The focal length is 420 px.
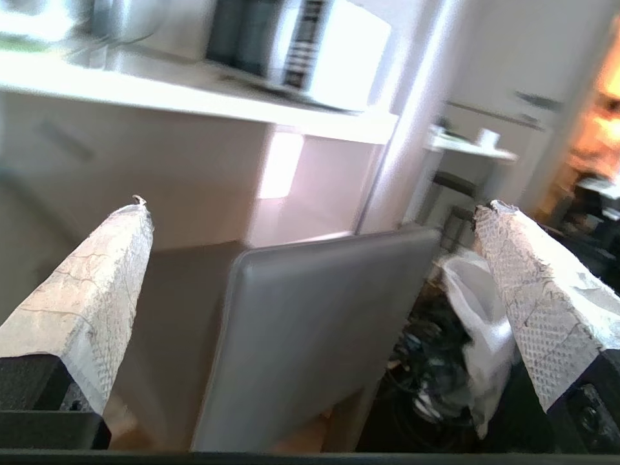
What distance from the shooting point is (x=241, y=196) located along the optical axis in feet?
3.42

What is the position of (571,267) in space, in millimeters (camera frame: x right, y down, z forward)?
(64, 9, 106)

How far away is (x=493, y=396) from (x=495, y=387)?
0.02 meters

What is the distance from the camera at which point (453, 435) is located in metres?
1.03

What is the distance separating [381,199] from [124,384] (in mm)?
1130

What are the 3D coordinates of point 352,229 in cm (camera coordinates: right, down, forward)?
(14.5, -1.1, 145.3)

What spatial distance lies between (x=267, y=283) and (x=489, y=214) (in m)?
0.22

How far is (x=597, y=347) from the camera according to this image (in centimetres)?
8.4

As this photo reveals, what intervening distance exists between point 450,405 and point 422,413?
7.1 centimetres

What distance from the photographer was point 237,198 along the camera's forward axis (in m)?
1.05

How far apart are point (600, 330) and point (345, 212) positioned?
4.521 ft

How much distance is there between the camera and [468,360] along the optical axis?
1.07 metres

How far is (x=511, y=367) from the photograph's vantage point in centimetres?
105.9

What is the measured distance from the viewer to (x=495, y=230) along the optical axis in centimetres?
13.0

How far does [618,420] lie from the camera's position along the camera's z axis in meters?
0.08

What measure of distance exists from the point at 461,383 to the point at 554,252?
1059 millimetres

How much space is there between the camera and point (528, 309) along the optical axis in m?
0.11

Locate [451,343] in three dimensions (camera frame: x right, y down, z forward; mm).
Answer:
(359, 285, 1084)
